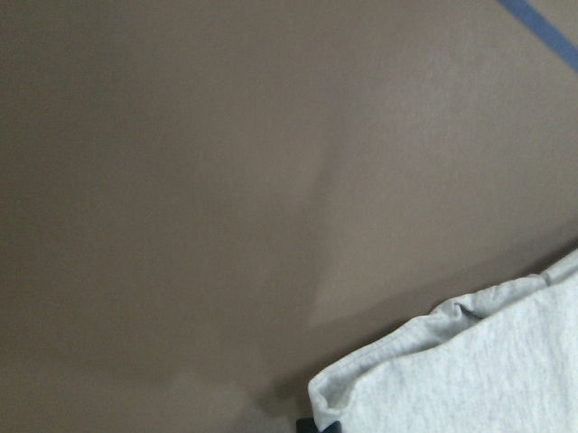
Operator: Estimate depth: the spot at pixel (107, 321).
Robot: I'd say 150 millimetres.
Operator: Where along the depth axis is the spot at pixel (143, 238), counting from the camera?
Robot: It's 153 millimetres away.
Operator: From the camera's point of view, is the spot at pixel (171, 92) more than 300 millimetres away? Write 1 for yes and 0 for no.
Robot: 0
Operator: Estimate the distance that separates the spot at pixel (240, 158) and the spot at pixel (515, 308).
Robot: It's about 136 millimetres.
